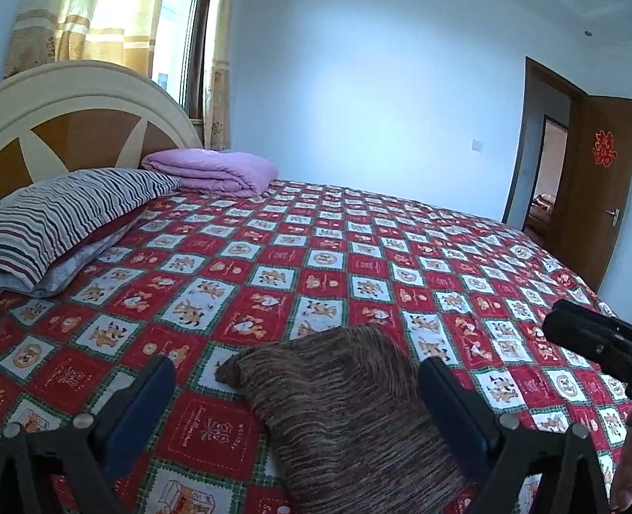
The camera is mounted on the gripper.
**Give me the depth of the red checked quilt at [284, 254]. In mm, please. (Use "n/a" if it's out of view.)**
662

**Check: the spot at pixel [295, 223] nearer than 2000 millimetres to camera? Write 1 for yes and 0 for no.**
1

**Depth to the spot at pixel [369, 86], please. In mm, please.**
1999

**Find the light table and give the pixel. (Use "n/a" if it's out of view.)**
n/a

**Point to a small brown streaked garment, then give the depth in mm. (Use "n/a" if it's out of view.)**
[351, 438], 244 millimetres

